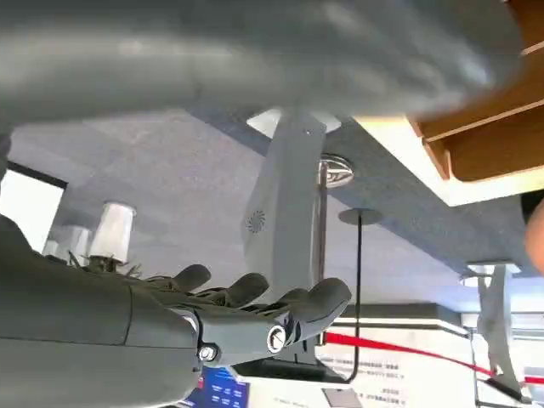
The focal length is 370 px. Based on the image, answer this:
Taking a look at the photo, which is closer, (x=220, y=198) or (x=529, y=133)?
(x=529, y=133)

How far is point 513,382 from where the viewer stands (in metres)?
2.85

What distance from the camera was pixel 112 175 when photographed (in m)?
2.34

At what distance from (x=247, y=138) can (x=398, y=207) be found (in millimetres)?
1202

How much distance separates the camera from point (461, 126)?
0.20 m

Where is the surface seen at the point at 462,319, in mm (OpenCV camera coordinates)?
(2739, 1667, 5527)

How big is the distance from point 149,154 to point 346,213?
1.39 m

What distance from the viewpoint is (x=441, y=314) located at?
5.23m

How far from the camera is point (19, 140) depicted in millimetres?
2008

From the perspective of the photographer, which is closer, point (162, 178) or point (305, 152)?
point (305, 152)

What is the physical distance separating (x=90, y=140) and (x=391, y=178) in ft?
5.50

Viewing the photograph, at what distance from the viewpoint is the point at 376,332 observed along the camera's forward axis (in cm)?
547.1

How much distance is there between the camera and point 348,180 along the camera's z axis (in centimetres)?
211.9

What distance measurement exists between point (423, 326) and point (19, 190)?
508.1cm

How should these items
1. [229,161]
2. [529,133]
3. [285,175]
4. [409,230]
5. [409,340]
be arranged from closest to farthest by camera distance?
[529,133] → [285,175] → [229,161] → [409,230] → [409,340]

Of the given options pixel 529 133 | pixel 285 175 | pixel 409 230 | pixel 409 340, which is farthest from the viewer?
pixel 409 340

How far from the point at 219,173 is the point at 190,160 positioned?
20.5 cm

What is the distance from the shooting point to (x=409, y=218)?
261.5 centimetres

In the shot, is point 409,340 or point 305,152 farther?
point 409,340

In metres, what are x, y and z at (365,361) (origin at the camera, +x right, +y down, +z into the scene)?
(1.310, 2.247, 5.331)

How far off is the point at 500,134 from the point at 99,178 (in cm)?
252.6

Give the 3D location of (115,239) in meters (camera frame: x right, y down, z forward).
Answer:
(-1.198, 0.269, 2.705)

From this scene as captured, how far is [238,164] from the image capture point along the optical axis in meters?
2.05
